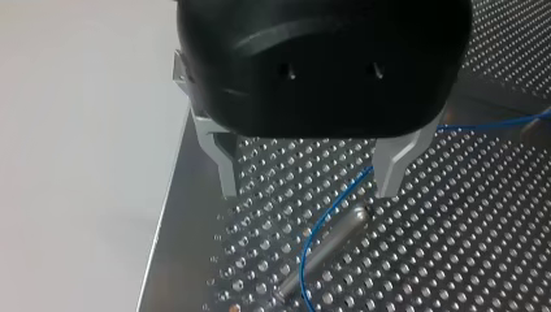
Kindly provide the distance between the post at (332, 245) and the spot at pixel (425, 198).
I get 10.3 inches.
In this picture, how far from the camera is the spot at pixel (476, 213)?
That's 17.8 inches.
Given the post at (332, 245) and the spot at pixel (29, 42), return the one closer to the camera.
Looks like the post at (332, 245).
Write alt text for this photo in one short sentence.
A black robot gripper hovers over a dimpled metal surface with a silver rod and a thin blue cable.
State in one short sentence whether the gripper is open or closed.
The gripper is open.
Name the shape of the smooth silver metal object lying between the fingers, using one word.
Cylinder
